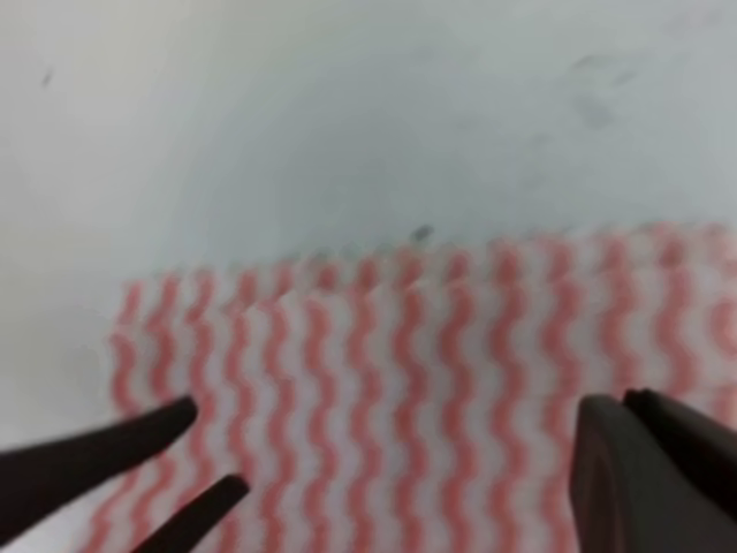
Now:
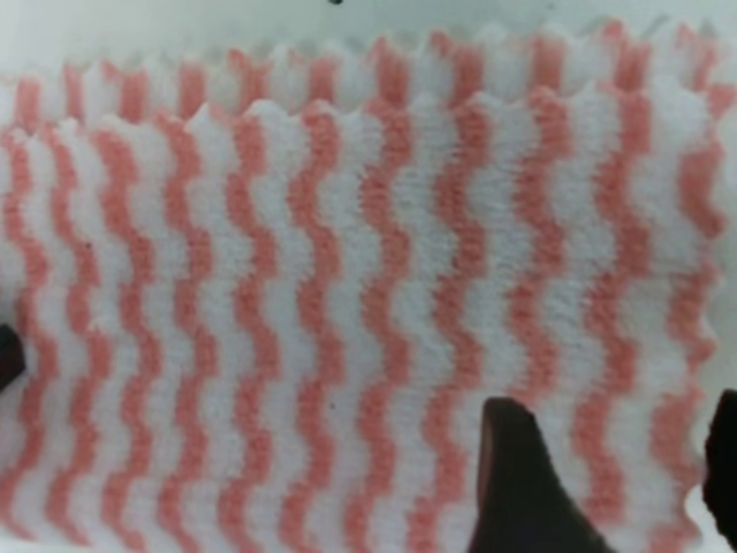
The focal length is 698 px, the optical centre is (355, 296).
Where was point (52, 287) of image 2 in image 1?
[234, 428]
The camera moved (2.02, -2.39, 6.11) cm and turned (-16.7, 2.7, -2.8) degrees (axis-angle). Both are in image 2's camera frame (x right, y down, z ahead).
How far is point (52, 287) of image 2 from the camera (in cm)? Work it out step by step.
Same point in image 1: (234, 428)
Lens distortion: small
Without the rotation = (234, 428) rotated by (16.7, -2.7, 2.8) degrees = (200, 216)
Shift in x = 200 - 52 = 148 px
Pixels from centre = 200 - 355 = -155 px
Depth = (focal length × move right - pixels from centre × move ahead) / shift = (698 × 2.02 - (-155) × 6.11) / 148 = (1409.96 - (-947.05)) / 148 = 2357.01 / 148 = 15.9 cm
